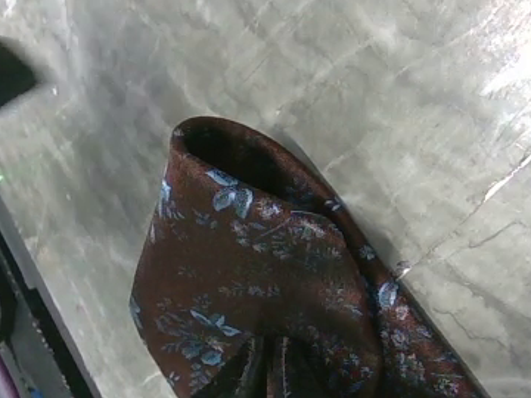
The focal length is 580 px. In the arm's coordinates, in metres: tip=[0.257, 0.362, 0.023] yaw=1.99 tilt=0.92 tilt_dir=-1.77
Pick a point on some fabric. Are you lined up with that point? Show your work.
Fabric: at (254, 246)
Where the gripper would land if lowered vertically: (300, 337)
Gap right in the picture: about 0.001 m
Gap up in the picture: about 0.030 m
Picture right, in the arm's axes = (cos(yaw), sin(yaw)) = (cos(1.99), sin(1.99)) = (-0.407, 0.913)
Picture up, in the arm's axes = (-sin(yaw), cos(yaw)) = (-0.913, -0.407)
Move = gap right * picture right + gap up * picture up = 0.001 * (-0.407, 0.913) + 0.030 * (-0.913, -0.407) = (-0.028, -0.011) m
Goal = tip + move = (0.257, 0.362) + (-0.028, -0.011) = (0.229, 0.351) m
Distance to move = sqrt((-0.028)^2 + (-0.011)^2) = 0.030 m
Lined up (within 0.02 m)? 0.030 >= 0.02, so no
